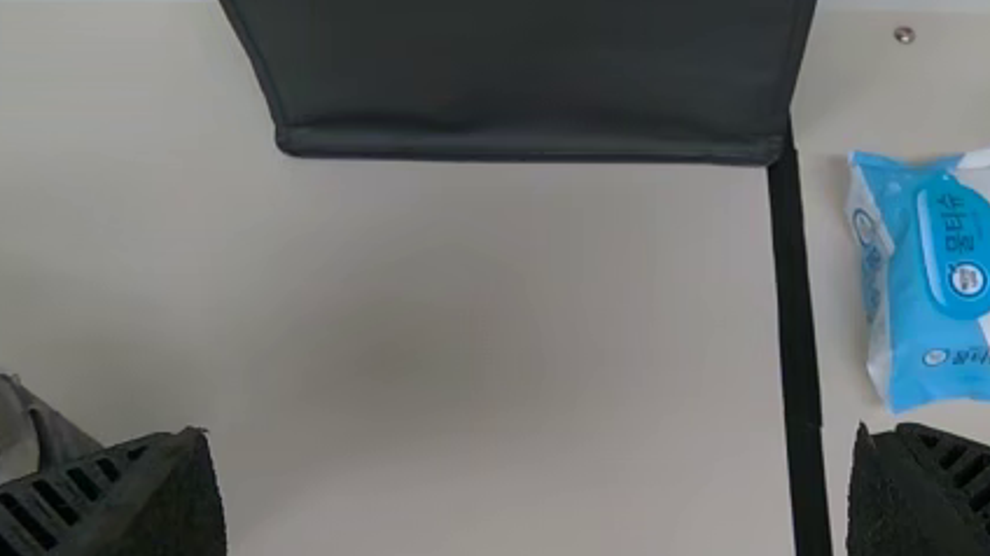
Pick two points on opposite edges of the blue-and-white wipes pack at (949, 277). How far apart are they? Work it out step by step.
Real size: about 12.5 cm
Edges: (933, 163), (966, 399)
Size in pixels = sqrt((966 - 933)^2 + (399 - 163)^2) = 238 px
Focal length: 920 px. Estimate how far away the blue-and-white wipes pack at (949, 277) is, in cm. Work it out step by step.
Distance = focal length * real size / size in pixels = 920 * 12.5 / 238 = 48.3 cm
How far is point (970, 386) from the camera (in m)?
0.454
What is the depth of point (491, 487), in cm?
45.3
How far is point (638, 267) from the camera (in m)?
0.507
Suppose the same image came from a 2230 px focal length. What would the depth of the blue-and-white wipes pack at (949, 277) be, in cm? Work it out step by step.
Distance = focal length * real size / size in pixels = 2230 * 12.5 / 238 = 117.1 cm
